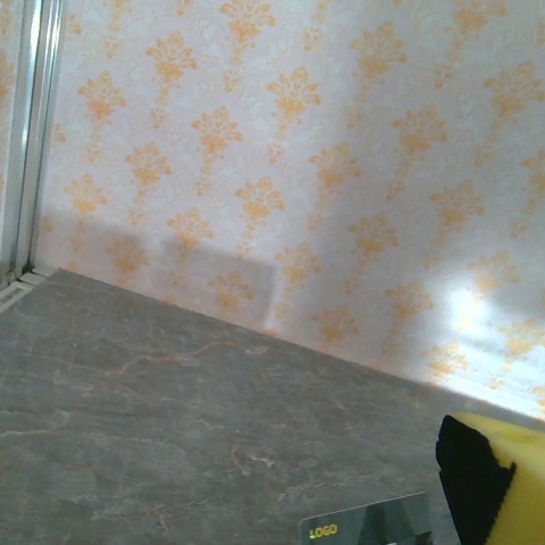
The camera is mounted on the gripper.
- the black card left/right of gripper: right
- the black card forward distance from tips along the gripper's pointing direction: 0.080 m
